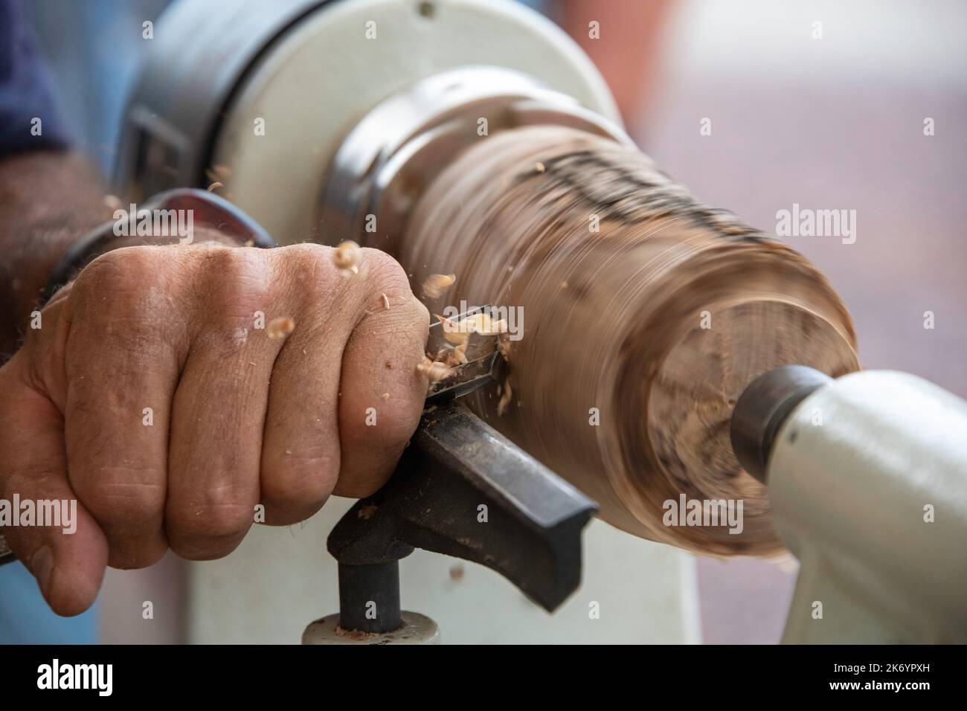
Q1. What's the physical length of the wood shaving seen at <471, 327>? [m]
A1. 0.018 m

Q2. Tell me the width of the spinning wood blank in the real world. [m]
A2. 0.090 m

